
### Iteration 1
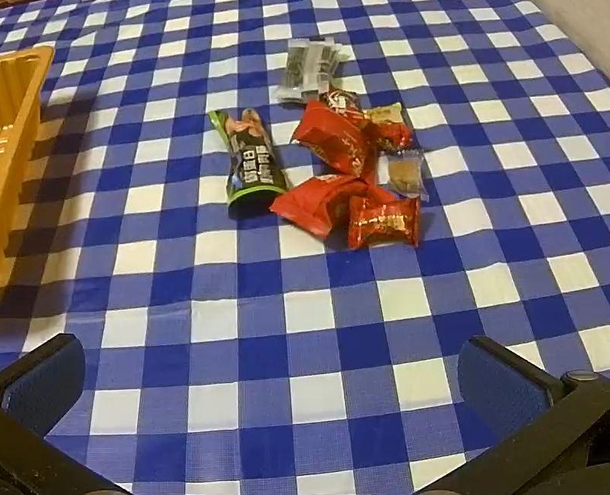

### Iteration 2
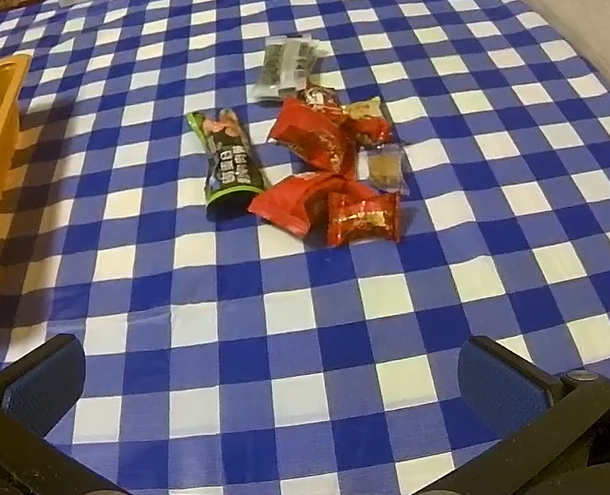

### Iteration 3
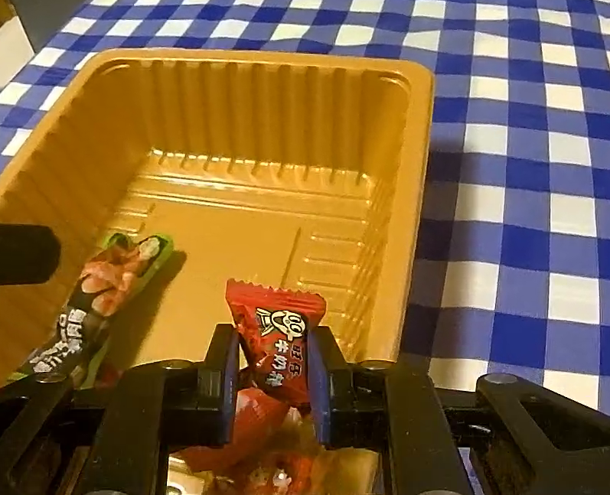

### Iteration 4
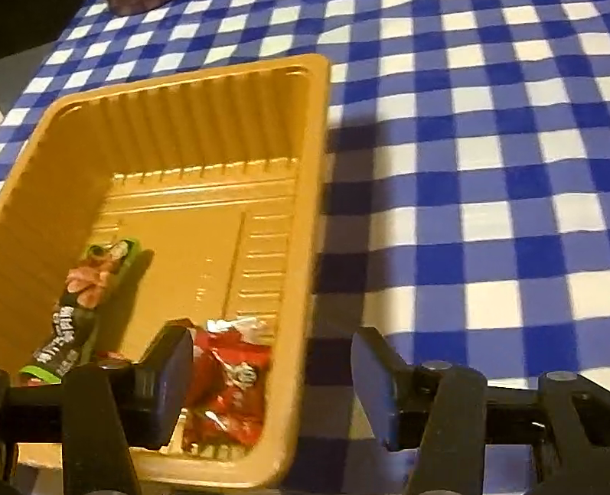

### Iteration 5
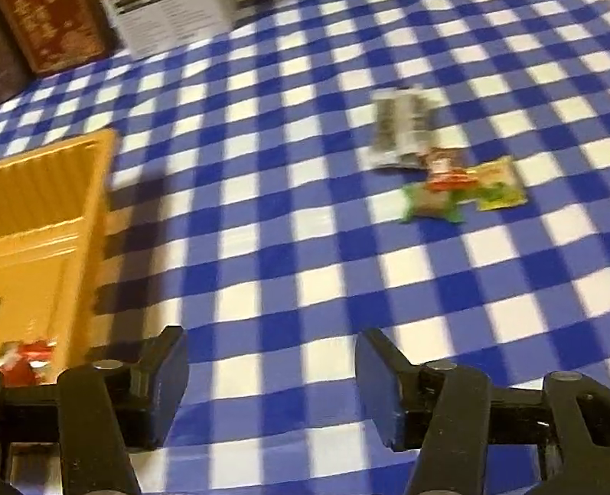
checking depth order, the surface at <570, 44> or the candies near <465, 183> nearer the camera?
the candies near <465, 183>
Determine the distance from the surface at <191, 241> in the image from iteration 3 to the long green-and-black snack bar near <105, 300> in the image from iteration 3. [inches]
2.8 inches
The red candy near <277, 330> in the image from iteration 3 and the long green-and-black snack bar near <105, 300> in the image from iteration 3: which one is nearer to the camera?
the red candy
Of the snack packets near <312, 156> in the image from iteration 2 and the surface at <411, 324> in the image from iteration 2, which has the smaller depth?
the surface at <411, 324> in the image from iteration 2
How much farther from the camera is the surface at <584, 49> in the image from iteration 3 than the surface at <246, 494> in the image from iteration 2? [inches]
5.4 inches
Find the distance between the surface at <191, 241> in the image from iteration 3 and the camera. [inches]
12.6 inches
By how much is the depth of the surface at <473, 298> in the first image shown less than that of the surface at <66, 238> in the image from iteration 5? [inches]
5.3 inches
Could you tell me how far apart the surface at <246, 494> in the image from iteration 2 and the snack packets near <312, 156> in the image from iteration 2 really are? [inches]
8.8 inches
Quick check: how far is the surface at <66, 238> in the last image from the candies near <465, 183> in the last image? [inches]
12.8 inches
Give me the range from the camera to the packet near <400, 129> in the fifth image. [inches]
16.2 inches
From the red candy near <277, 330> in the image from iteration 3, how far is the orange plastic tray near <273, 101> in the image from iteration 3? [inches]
8.2 inches
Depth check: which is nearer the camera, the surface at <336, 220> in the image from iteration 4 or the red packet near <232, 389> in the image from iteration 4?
the red packet near <232, 389> in the image from iteration 4
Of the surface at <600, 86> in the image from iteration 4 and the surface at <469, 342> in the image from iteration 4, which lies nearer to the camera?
the surface at <469, 342> in the image from iteration 4
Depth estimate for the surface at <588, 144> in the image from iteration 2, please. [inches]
15.3 inches
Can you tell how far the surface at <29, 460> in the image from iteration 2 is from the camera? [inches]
2.5 inches
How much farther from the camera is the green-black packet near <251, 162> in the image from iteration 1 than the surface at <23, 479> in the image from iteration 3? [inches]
13.0 inches
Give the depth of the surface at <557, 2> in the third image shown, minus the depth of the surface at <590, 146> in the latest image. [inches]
2.3 inches
